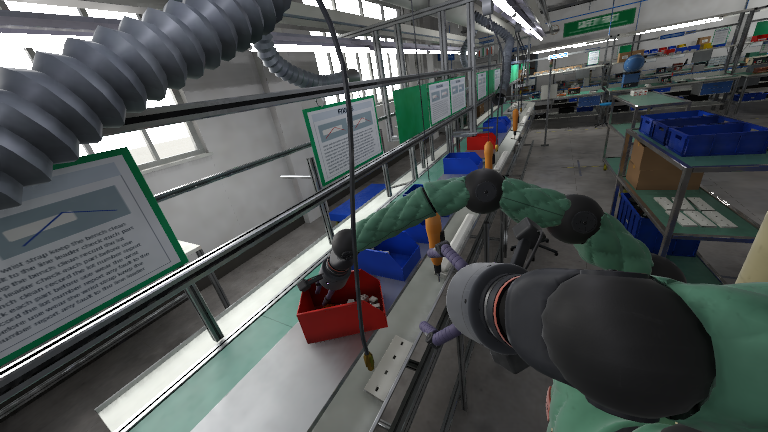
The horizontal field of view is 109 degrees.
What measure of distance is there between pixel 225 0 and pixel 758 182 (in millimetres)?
5755

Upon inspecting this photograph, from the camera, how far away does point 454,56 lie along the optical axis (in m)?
10.561

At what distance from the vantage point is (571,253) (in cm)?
281.4

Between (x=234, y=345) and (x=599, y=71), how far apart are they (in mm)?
13180

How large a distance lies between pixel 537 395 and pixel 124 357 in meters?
3.368

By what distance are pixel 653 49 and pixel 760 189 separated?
28.220ft

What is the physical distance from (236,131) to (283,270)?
267.4cm

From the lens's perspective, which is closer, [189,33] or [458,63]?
[189,33]

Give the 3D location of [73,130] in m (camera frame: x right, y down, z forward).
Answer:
(-0.302, -0.083, 0.272)

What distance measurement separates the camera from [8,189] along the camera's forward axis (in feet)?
0.776

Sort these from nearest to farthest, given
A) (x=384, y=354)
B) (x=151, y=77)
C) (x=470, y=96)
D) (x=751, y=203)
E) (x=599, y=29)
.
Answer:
(x=151, y=77) → (x=384, y=354) → (x=470, y=96) → (x=751, y=203) → (x=599, y=29)

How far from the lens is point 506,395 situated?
5.590 ft

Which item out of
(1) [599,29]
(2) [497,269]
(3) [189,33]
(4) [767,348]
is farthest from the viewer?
(1) [599,29]

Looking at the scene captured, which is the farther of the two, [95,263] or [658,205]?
[658,205]

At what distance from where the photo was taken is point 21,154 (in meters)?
0.237

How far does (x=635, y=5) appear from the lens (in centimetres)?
874.2

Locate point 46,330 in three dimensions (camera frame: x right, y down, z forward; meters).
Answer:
(-0.390, 0.132, 0.323)

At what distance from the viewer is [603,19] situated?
9.197 metres

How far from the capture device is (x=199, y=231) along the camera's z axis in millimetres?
3222

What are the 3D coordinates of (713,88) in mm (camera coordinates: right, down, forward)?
(7353, -2845, 6233)

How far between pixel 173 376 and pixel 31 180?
1.050 meters

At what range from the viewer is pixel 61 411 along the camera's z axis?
211.1cm

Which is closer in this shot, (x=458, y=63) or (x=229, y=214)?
(x=229, y=214)
